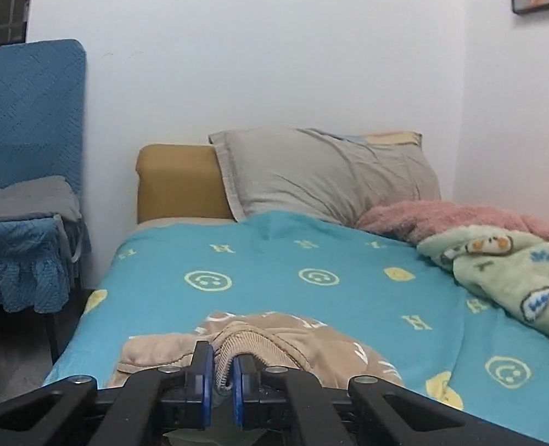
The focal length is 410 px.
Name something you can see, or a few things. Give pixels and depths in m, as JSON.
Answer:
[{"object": "pink blanket", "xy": [493, 221], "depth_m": 0.828}, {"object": "grey pillow", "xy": [329, 172], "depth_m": 1.090}, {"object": "tan headboard block", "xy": [176, 179], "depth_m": 1.091}, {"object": "green cartoon blanket", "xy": [548, 287], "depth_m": 0.611}]

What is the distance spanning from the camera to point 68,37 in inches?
42.56

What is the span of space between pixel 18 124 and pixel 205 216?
660 millimetres

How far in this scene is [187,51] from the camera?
3.801 ft

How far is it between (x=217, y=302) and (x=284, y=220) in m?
0.407

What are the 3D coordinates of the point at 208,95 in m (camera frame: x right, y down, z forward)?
(-0.191, -0.390, 1.200)

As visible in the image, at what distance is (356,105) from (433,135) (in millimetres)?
316

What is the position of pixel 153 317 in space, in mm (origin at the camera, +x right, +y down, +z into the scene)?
(-160, 126, 521)

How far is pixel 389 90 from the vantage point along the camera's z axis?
4.254 ft

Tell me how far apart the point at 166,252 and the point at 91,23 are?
0.833 m

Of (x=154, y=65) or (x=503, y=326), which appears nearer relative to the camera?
(x=503, y=326)

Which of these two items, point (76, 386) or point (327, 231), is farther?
point (327, 231)

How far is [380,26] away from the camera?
1.243 metres

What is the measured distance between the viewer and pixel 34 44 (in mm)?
1027

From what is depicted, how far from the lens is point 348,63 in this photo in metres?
1.252

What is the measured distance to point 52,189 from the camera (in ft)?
3.350

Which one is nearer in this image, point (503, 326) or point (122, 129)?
point (503, 326)

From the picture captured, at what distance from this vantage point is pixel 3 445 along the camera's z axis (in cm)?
5.4
